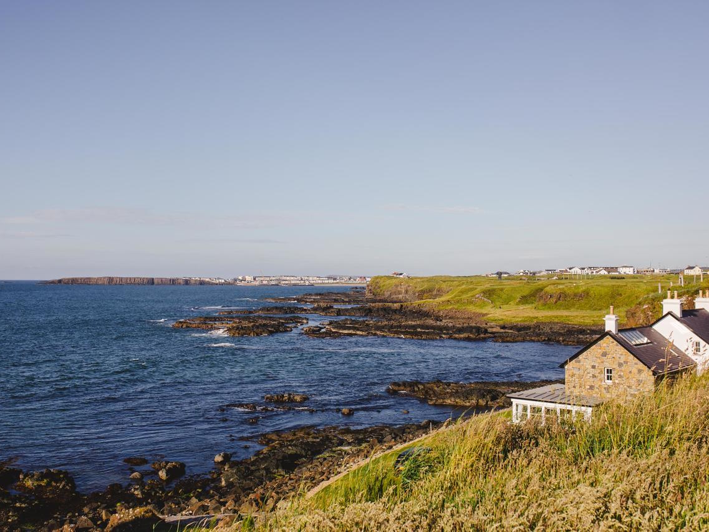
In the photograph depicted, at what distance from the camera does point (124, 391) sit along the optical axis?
4842 centimetres

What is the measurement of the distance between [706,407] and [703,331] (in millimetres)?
27551

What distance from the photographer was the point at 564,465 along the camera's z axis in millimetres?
8501

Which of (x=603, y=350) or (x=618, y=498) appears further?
(x=603, y=350)

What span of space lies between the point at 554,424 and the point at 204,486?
20.3 m

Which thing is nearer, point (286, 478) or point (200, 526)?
point (200, 526)

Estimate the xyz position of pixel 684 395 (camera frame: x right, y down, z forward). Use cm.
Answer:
(649, 254, 1057)

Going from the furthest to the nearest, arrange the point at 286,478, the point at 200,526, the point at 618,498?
the point at 286,478, the point at 200,526, the point at 618,498

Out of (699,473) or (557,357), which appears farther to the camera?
(557,357)

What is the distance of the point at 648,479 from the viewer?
6947 millimetres

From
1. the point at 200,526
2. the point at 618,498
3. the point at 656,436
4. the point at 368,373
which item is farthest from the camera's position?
the point at 368,373

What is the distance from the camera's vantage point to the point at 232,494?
24.1 metres

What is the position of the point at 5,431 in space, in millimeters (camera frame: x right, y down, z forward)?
(-23330, 11054, 35916)

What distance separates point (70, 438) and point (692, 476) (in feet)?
118

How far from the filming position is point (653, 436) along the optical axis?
369 inches

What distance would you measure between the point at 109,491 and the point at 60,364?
43.0 metres

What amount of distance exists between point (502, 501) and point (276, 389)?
144 ft

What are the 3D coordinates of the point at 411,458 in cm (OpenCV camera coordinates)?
(109, 372, 1037)

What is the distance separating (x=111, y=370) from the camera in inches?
2312

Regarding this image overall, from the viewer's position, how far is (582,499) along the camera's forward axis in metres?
6.70

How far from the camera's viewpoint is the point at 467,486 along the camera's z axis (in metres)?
8.25

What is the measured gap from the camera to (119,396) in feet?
152

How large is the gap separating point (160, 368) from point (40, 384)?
12080 mm
